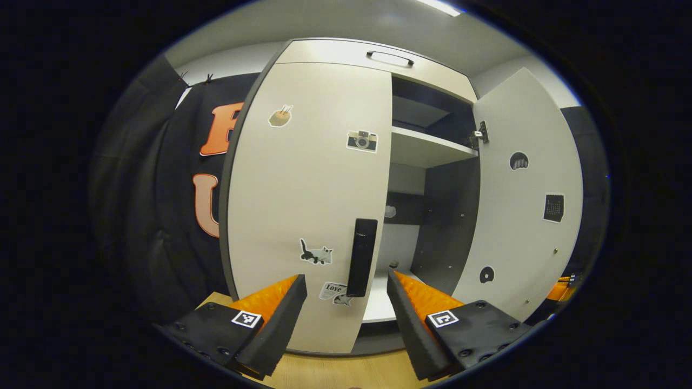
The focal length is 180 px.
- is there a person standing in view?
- No, there's nobody in view.
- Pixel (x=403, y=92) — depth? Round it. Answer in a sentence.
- It's roughly 0.35 m from the lens.
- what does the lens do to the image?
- It's a fisheye-style view, with strong curving and black around the edges.
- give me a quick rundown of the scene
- A light-coloured cabinet with dark edges fills most of the view, with its right door swung open and stickers on the doors. Two gripper fingers with orange parts and printed markers reach in from the bottom. Dark fabric with large orange and pink letters hangs on the left.
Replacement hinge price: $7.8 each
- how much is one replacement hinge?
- One replacement hinge costs $7.8.
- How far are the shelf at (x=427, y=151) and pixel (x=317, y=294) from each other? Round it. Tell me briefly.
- Around 0.42 m, point to point.
